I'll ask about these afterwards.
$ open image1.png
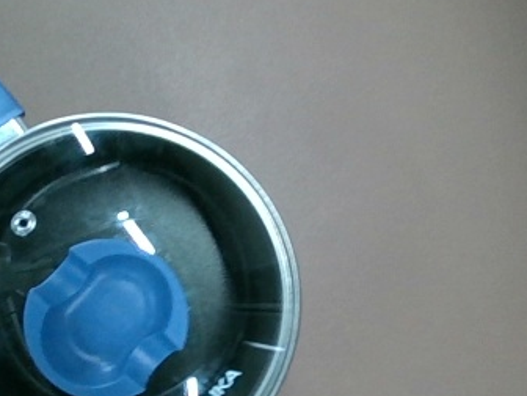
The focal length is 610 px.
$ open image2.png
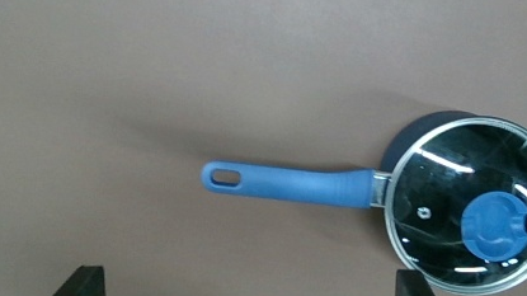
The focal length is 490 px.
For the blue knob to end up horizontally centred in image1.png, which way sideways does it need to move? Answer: Right.
